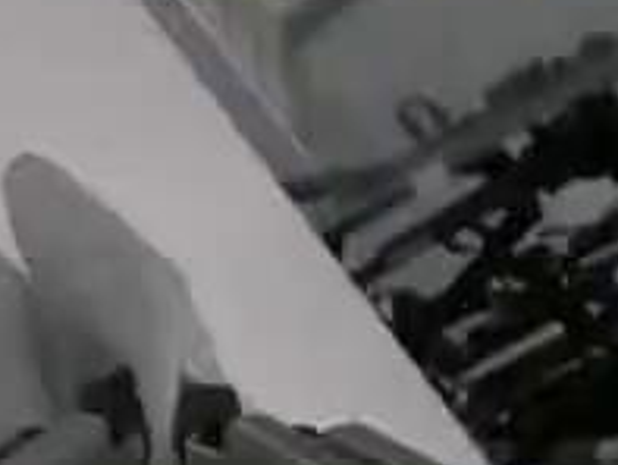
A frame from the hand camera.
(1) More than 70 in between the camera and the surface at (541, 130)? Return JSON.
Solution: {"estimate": false}
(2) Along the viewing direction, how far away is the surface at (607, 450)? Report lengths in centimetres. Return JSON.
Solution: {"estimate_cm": 168.9}
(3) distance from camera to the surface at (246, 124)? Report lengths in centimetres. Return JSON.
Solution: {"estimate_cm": 98.1}
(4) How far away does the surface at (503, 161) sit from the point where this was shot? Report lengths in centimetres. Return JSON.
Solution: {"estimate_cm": 125.9}
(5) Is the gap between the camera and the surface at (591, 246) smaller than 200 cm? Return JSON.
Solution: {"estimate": true}
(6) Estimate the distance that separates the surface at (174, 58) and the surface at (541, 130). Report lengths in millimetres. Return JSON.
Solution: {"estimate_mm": 752}
